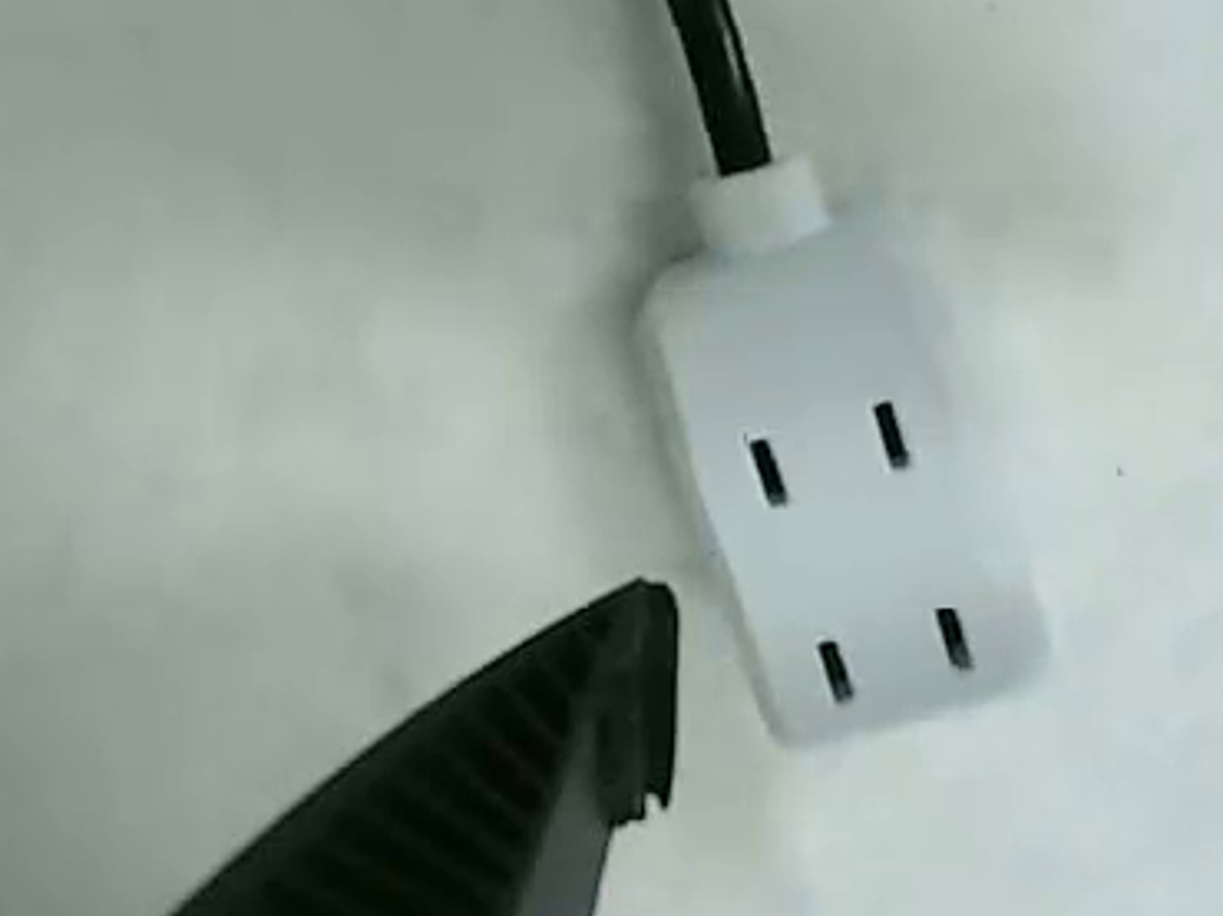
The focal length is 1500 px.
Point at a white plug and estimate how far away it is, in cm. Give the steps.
Pixel: (831, 458)
Endpoints: (735, 175), (923, 715)
Apparent span = sqrt((923 - 735)**2 + (715 - 175)**2) = 572 px
Physical span ~ 6.2 cm
Depth = focal length * physical span / apparent span = 1500 * 6.2 / 572 = 16.3 cm
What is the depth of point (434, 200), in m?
0.15
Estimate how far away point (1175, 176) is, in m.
0.15
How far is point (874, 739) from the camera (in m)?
0.18
